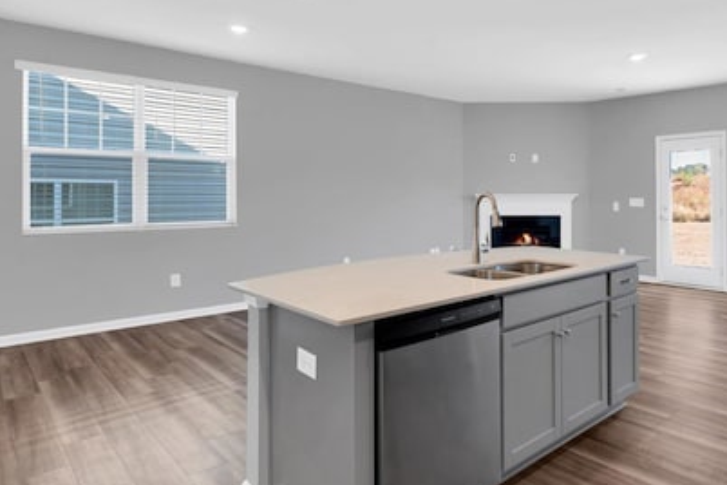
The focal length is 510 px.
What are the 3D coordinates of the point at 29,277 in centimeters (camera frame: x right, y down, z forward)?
(-268, 25, 477)

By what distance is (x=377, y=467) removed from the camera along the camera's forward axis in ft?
5.91

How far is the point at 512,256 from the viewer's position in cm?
306

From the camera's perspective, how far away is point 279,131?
5.89 m

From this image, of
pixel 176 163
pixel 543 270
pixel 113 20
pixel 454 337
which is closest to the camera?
pixel 454 337

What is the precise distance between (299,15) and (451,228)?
14.5ft

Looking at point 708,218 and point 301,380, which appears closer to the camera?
point 301,380

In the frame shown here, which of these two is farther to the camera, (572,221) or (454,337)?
(572,221)

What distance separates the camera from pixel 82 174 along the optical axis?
4.97 m

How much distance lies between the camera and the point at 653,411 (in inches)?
112

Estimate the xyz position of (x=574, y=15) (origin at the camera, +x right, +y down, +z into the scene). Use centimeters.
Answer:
(163, -176, 357)

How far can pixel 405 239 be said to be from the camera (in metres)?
7.13

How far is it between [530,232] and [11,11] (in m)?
6.43

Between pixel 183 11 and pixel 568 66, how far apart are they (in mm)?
3740

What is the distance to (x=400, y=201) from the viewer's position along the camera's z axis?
7.03 meters

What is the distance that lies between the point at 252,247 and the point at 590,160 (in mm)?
4985

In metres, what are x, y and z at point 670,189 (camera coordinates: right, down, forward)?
(4.17, -0.71, 6.30)

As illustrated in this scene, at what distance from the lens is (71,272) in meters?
4.92

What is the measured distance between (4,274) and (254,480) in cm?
347

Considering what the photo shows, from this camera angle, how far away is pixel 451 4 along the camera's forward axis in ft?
11.5

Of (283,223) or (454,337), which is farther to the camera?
(283,223)

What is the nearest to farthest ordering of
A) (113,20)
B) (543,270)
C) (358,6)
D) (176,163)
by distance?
(543,270) → (358,6) → (113,20) → (176,163)

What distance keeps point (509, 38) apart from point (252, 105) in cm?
288
